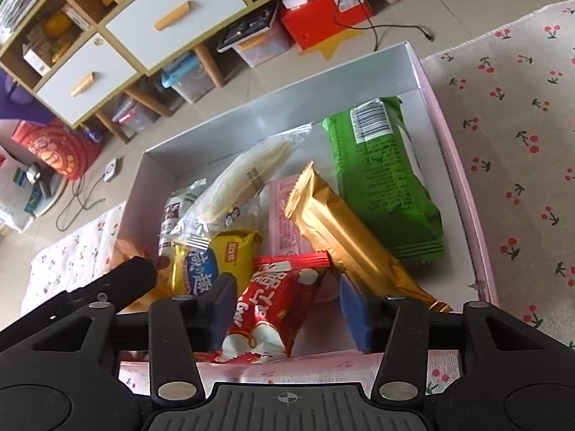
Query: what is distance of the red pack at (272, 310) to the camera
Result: About 164 millimetres.
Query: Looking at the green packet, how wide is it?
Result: About 42 millimetres.
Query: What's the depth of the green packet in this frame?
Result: About 185 millimetres.
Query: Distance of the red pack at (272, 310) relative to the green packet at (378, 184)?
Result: About 80 millimetres.
